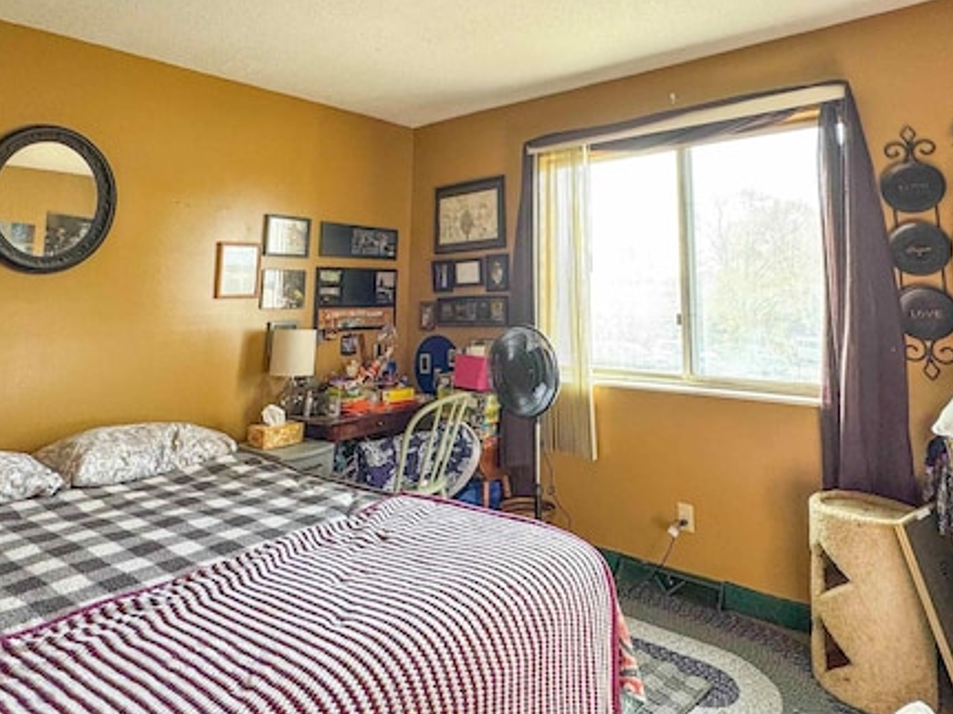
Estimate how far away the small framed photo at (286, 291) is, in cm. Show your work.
Endpoints: (260, 288), (307, 288)
Physical size ≈ 25.6 cm
Size in the image = 307 - 260 = 47 px
Focal length ≈ 600 px
Distance from the camera = focal length * physical size / size in the image = 600 * 25.6 / 47 = 326.8 cm
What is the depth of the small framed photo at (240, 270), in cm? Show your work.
Endpoints: (236, 242), (236, 298)
Physical size ≈ 29.0 cm
Size in the image = 298 - 242 = 56 px
Distance from the camera = focal length * physical size / size in the image = 600 * 29.0 / 56 = 310.7 cm
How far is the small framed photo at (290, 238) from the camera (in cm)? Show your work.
Endpoints: (263, 236), (311, 236)
Physical size ≈ 26.2 cm
Size in the image = 311 - 263 = 48 px
Distance from the camera = focal length * physical size / size in the image = 600 * 26.2 / 48 = 327.5 cm
